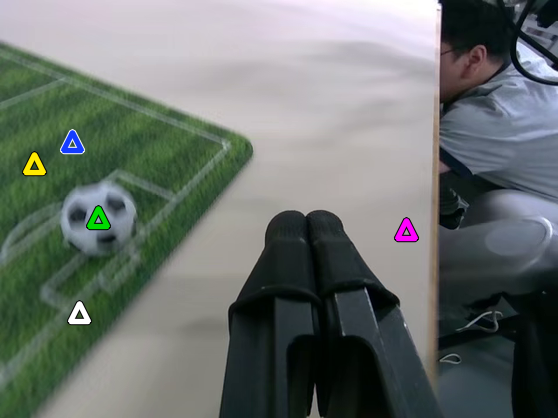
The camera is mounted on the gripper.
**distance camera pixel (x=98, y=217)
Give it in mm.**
128

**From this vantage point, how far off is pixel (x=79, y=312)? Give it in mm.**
109

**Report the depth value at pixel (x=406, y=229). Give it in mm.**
163

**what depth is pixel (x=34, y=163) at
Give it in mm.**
152

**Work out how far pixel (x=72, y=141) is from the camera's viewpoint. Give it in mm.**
168

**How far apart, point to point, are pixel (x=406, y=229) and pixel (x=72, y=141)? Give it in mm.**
168

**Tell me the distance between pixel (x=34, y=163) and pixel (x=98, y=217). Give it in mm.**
54

